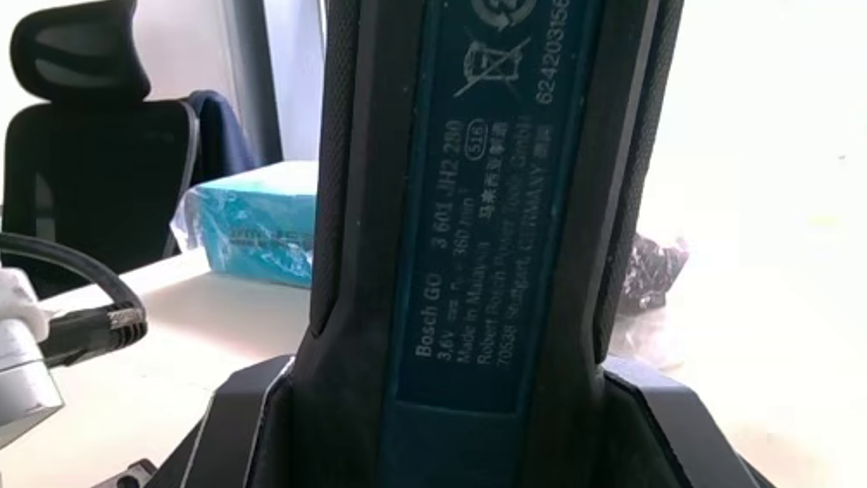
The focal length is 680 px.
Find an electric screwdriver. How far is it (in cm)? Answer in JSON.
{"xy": [497, 64], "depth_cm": 6.0}
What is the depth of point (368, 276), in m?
0.068
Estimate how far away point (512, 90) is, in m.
0.061
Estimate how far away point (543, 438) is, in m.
0.072
